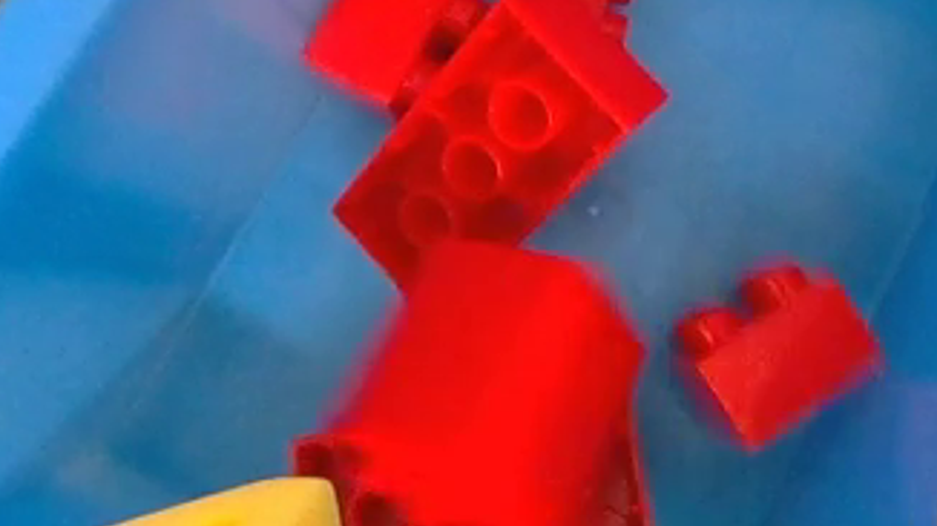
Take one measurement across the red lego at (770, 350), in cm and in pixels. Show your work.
True size ≈ 3.3 cm
Endpoints: (704, 396), (847, 299)
Size in pixels = √((847 - 704)² + (396 - 299)²) = 173 px
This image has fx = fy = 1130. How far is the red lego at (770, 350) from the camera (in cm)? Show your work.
Depth = focal length · true size / size in pixels = 1130 · 3.3 / 173 = 21.6 cm
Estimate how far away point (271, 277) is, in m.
0.23
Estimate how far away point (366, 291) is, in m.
0.24
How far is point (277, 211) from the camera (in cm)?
23.7
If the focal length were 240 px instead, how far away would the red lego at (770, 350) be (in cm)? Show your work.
Depth = focal length · true size / size in pixels = 240 · 3.3 / 173 = 4.6 cm
